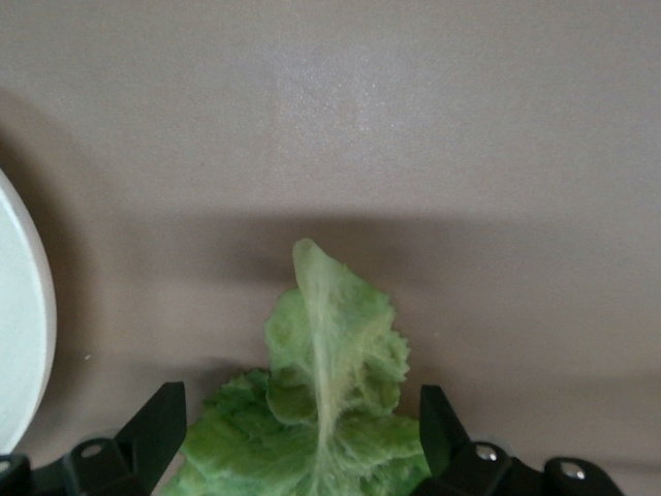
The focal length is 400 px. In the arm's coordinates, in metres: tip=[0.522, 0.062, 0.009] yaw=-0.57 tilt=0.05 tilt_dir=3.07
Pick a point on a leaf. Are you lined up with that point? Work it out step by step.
Leaf: at (331, 393)
Going straight down, the gripper lands at: (307, 391)
Error right in the picture ≈ 0.010 m
Error up in the picture ≈ 0.003 m
Picture right, in the arm's axes = (cos(yaw), sin(yaw)) = (cos(-0.57), sin(-0.57)) = (0.842, -0.540)
Picture up, in the arm's axes = (-sin(yaw), cos(yaw)) = (0.540, 0.842)
Move = error right × picture right + error up × picture up = 0.010 × (0.842, -0.540) + 0.003 × (0.540, 0.842) = (0.010, -0.003) m
Goal = tip + move = (0.522, 0.062) + (0.010, -0.003) = (0.532, 0.059) m
Distance to move = √(0.010² + (-0.003)²) = 0.010 m
Lined up (within 0.02 m)? 0.010 < 0.02, so yes
